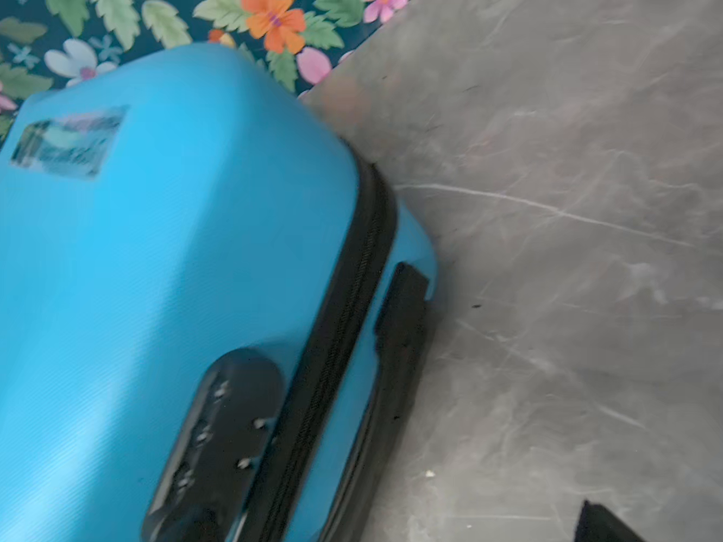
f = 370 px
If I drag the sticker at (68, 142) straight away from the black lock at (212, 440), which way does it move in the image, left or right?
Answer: left
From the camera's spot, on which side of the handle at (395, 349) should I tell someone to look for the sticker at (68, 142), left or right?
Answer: left
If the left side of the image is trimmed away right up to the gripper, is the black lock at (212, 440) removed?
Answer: yes
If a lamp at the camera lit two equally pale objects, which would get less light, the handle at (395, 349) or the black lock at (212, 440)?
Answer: the handle
